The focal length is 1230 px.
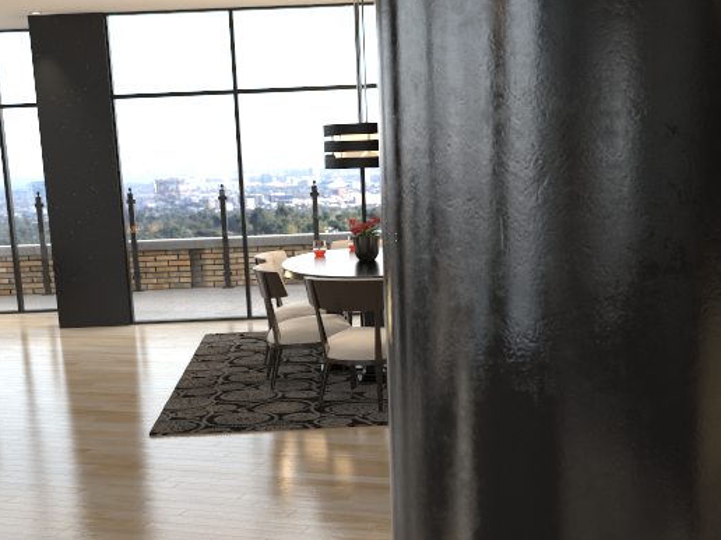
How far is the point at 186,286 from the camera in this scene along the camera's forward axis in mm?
11543

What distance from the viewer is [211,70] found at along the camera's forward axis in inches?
447

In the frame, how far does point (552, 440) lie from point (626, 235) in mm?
397

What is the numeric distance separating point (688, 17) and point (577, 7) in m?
0.21

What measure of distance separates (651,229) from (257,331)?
8507mm

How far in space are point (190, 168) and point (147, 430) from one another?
472 cm

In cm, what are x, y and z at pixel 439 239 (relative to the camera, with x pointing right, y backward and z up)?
(14, -230, 5)

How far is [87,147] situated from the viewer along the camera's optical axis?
37.0 feet

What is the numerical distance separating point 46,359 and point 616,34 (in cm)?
814

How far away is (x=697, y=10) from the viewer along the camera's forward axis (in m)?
2.28

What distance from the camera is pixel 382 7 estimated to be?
2363mm

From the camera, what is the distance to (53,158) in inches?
444

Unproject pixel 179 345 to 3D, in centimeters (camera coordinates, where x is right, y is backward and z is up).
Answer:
(-149, -1018, -62)

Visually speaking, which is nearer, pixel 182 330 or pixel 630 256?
pixel 630 256

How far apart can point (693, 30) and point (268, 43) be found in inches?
366

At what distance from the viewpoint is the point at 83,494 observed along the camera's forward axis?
19.0 ft

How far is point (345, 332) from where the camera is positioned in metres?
7.61

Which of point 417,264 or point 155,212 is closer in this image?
point 417,264

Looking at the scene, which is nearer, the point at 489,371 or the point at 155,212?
the point at 489,371

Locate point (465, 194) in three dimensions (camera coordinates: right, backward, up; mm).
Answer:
(190, -2269, 132)

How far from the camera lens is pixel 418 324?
2349mm
